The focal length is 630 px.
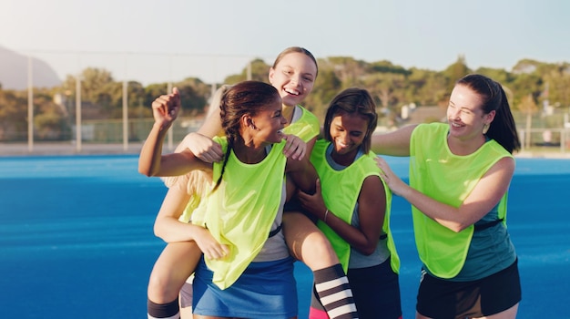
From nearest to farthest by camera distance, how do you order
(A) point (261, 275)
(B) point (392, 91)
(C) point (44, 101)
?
(A) point (261, 275), (C) point (44, 101), (B) point (392, 91)

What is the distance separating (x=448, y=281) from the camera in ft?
9.52

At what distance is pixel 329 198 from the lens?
277 cm

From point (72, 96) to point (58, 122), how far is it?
374 cm

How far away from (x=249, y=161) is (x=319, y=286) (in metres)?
0.57

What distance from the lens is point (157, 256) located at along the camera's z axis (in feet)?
20.8

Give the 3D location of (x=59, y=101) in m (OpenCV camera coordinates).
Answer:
(-13.10, -3.36, 36.38)

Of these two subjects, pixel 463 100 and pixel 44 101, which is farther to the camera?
pixel 44 101

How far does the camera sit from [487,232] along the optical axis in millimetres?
2867

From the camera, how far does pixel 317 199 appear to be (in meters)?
2.66

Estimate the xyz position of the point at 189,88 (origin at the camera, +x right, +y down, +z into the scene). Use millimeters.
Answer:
(-5583, -4140, 36719)

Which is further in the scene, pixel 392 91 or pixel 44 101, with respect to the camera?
pixel 392 91

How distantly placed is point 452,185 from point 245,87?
1.07 meters

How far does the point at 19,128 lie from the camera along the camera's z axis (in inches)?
1336

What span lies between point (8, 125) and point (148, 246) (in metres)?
30.2

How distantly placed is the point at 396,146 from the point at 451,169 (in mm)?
403

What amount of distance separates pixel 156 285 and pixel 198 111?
122ft

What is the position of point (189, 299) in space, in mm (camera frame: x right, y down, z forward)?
(-428, 629, 2818)

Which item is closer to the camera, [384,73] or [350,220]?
[350,220]

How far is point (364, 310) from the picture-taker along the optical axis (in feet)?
8.95

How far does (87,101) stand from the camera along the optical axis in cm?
3666

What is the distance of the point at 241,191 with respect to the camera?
8.10ft

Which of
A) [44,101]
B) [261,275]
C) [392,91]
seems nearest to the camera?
[261,275]
